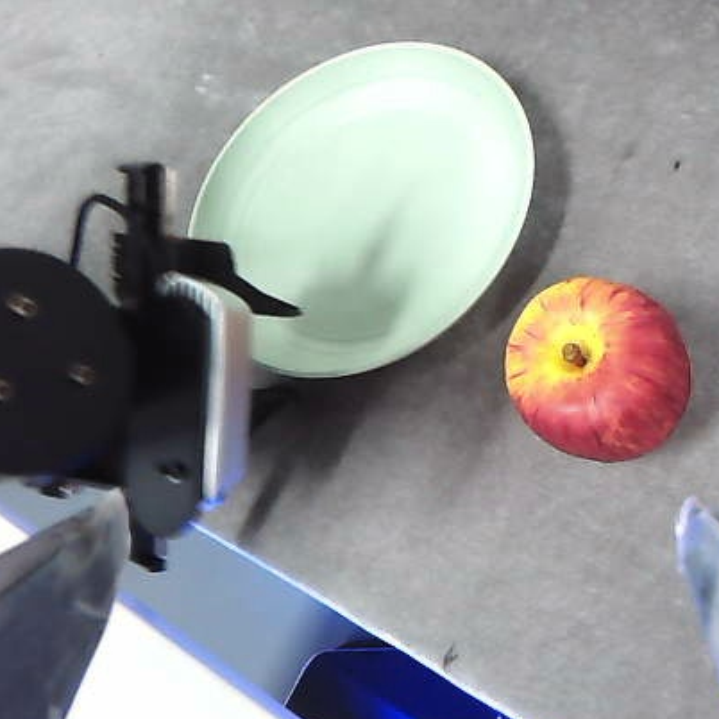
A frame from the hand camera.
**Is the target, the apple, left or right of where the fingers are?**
right

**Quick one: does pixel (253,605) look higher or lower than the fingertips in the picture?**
lower

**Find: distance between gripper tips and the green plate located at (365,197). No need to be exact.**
about 340 millimeters

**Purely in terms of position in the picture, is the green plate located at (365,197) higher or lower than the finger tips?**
higher

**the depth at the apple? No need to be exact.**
about 300 millimeters

